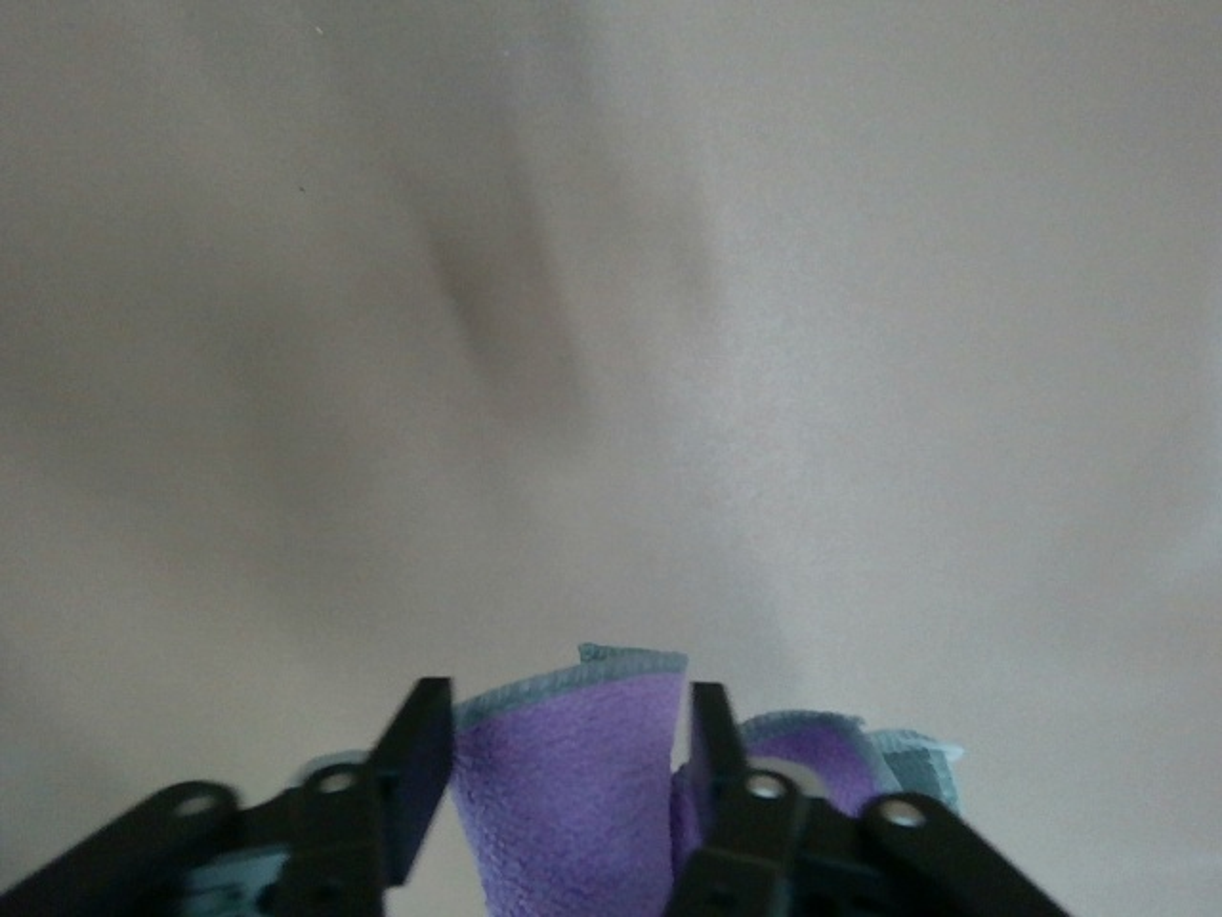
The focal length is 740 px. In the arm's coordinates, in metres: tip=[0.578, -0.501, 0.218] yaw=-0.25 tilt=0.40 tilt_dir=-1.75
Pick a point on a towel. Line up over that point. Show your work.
Towel: at (573, 803)
Spot straight below the gripper: (570, 746)
Error right in the picture ≈ 0.001 m
Error up in the picture ≈ 0.011 m (measured parallel to the ground, though from here the point appears below the landing spot)
Picture right, in the arm's axes = (cos(yaw), sin(yaw)) = (cos(-0.25), sin(-0.25)) = (0.969, -0.247)
Picture up, in the arm's axes = (-sin(yaw), cos(yaw)) = (0.247, 0.969)
Move = error right × picture right + error up × picture up = 0.001 × (0.969, -0.247) + 0.011 × (0.247, 0.969) = (0.004, 0.010) m
New position = tip + move = (0.578, -0.501) + (0.004, 0.010) = (0.582, -0.491) m
Distance to move = √(0.004² + 0.010²) = 0.011 m
Lined up already (within 0.02 m)? 0.011 < 0.02, so yes
